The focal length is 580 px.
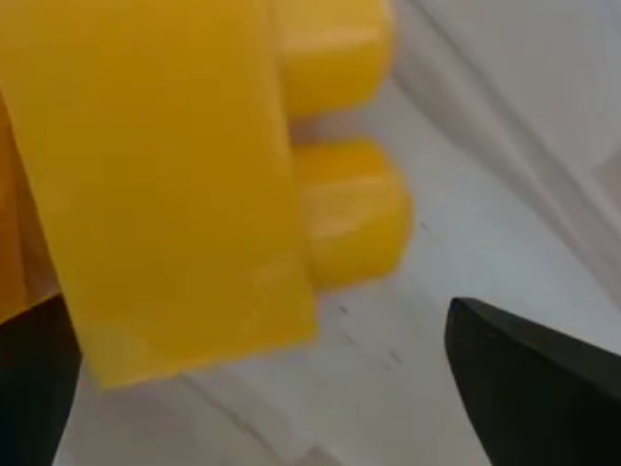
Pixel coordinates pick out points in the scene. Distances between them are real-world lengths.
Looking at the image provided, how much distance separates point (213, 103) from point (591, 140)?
0.302 ft

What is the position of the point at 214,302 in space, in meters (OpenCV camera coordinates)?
(-0.015, 0.010, 0.087)

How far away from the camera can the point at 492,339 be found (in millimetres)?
98

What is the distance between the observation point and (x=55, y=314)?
3.51 inches

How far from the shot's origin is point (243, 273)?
0.284 ft

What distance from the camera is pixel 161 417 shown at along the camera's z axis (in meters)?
0.128

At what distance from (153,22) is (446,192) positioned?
0.077 metres

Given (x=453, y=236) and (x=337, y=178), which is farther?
(x=453, y=236)

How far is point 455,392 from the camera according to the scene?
0.147 meters

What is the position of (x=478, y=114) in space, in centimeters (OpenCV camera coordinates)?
(3.4, -2.4, 12.4)

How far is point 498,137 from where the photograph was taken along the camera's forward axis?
127 mm

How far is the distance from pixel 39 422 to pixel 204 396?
0.168ft

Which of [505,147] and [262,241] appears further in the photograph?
[505,147]

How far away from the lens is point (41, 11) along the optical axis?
67 mm

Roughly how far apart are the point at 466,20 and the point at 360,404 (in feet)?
0.287

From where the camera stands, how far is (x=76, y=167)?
7.5cm

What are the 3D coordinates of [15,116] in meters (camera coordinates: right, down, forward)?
(-0.039, -0.015, 0.070)

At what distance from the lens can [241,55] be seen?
7.6 cm

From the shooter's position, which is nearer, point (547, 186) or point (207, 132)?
point (207, 132)
